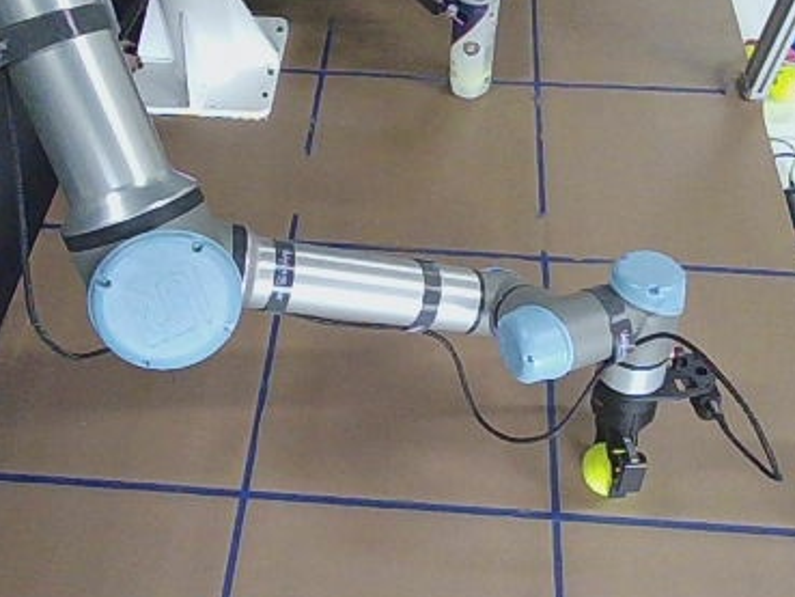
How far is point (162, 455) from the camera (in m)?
1.052
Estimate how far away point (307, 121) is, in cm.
140.2
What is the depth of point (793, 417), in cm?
108.4
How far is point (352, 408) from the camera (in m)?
1.090
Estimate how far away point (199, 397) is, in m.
1.100
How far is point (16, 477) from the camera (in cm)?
103.5
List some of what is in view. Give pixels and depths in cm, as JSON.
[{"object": "clear tennis ball can", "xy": [477, 3], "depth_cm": 128.3}, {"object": "spare tennis ball on desk", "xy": [787, 85], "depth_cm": 155.2}]
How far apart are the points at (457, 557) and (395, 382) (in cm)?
25.1
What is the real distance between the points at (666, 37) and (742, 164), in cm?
33.8
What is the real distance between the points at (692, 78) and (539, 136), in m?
0.330
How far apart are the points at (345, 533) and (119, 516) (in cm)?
28.7
